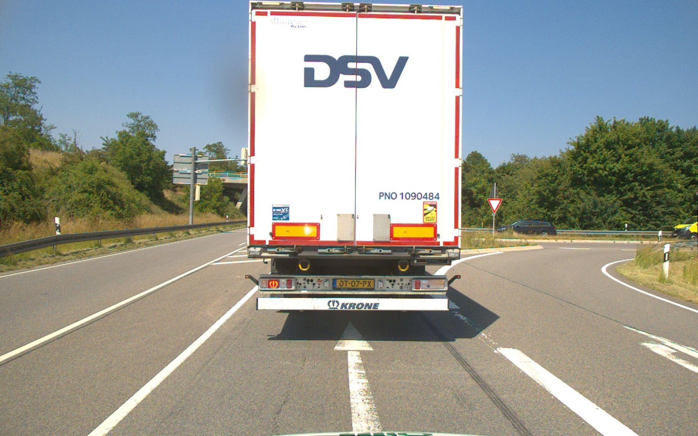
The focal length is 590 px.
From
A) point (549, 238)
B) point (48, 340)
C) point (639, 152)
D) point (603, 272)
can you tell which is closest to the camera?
point (48, 340)

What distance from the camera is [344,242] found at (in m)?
6.95

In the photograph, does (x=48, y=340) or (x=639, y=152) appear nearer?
(x=48, y=340)

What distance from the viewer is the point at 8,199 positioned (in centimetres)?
2574

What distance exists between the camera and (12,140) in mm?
33621

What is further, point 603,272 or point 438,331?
point 603,272

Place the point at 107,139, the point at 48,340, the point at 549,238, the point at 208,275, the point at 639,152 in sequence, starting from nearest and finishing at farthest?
the point at 48,340, the point at 208,275, the point at 549,238, the point at 639,152, the point at 107,139

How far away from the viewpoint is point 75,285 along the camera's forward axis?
1241 cm

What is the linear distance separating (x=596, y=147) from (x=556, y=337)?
48682 millimetres

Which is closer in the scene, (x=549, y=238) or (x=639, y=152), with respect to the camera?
(x=549, y=238)

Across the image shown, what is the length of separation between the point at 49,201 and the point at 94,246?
12.6 m

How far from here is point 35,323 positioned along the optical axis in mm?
8151

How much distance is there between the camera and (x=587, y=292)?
12.8 metres

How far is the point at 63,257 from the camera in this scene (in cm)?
1916

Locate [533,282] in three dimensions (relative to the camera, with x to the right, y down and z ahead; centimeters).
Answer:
(438, 158, 1441)

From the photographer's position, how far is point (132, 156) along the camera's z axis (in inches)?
2727

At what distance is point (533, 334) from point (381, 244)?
2.53 metres

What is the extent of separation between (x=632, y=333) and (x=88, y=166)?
34.1 meters

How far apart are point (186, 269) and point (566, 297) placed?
10.0 meters

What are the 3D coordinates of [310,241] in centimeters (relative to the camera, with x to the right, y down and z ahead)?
(-52, 30, 695)

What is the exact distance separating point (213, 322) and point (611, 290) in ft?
31.0

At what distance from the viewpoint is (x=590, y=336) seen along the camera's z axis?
772 cm

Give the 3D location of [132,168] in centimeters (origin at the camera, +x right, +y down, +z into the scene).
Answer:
(-2630, -524, 6953)
